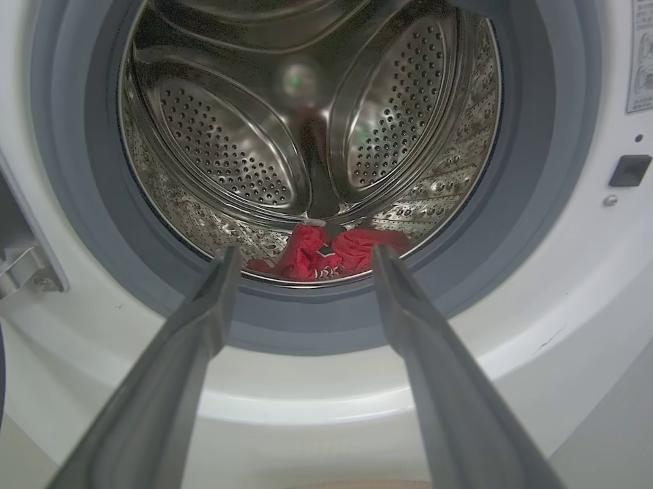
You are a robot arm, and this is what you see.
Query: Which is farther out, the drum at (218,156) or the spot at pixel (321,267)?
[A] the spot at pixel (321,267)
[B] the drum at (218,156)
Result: B
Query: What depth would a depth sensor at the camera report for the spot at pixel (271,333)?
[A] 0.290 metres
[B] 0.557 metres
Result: A
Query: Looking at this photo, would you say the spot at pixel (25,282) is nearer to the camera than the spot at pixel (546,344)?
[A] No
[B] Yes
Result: B
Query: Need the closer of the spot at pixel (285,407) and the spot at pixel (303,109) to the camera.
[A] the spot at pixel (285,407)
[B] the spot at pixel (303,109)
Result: A
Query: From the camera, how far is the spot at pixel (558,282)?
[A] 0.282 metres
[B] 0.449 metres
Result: A
